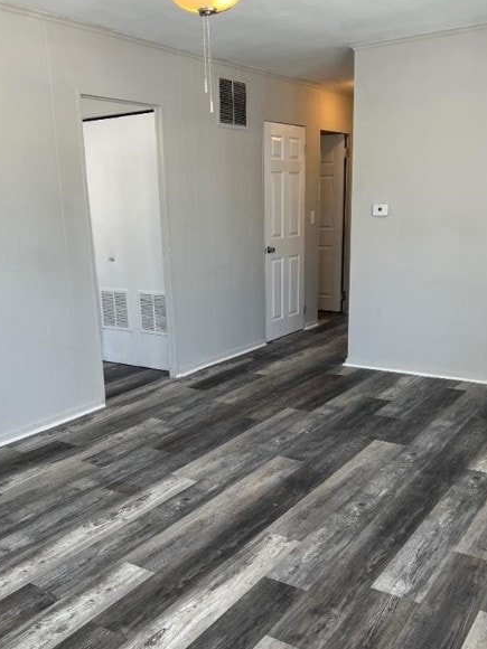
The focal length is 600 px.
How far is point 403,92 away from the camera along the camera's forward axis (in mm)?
4648

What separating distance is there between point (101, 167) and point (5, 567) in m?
3.67

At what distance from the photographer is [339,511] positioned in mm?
2756

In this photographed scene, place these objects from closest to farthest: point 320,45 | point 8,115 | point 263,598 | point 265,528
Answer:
point 263,598, point 265,528, point 8,115, point 320,45

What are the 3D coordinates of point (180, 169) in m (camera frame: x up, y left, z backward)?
(1.23, 0.50, -4.85)

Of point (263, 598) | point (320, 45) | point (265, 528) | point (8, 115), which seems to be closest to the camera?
point (263, 598)

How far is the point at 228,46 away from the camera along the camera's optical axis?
4607 mm

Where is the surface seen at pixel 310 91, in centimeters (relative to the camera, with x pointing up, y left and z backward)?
(241, -69, -637)

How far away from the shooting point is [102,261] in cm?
540

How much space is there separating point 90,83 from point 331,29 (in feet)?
5.52

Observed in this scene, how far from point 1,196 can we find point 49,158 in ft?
1.44

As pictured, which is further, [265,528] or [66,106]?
[66,106]

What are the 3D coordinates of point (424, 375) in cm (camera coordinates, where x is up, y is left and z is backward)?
(-42, -147, -486)

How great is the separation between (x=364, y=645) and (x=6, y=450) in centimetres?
249

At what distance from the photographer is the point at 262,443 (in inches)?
140

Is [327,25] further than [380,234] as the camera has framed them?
No

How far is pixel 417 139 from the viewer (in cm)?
465

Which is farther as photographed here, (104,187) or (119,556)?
(104,187)

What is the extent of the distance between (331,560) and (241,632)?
0.55 metres

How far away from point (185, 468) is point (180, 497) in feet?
1.08

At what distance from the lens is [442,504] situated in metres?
2.81

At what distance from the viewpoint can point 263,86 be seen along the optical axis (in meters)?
5.63

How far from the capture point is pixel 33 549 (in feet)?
8.21
